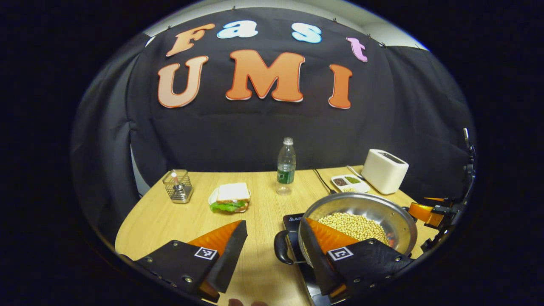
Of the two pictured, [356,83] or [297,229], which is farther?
[356,83]

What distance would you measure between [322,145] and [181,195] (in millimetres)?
680

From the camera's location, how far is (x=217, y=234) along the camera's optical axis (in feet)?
0.319

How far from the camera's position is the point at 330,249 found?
71 millimetres

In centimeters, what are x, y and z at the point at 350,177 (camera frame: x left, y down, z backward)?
(-37.6, 11.6, -57.2)

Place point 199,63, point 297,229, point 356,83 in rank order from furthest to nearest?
point 356,83 → point 199,63 → point 297,229

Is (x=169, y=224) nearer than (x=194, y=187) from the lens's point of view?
Yes

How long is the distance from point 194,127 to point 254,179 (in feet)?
1.405

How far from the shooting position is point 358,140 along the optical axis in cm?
66.6

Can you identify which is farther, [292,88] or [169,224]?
[292,88]

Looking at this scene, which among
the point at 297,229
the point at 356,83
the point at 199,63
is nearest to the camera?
the point at 297,229

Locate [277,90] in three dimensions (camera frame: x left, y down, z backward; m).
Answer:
(-0.022, -0.341, -0.556)

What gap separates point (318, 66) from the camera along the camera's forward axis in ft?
1.574

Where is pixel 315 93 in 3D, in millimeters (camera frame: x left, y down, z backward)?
(-200, -329, -546)

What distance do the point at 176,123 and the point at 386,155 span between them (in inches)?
42.43

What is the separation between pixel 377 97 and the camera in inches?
21.79

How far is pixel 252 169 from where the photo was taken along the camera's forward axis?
0.725 m

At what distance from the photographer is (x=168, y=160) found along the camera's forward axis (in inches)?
25.82

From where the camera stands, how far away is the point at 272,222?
35.6 cm

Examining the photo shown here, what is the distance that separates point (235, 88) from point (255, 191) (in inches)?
20.58

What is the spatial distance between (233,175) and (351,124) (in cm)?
67.5

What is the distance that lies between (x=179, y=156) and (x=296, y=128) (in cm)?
67.4

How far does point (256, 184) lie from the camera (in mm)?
553
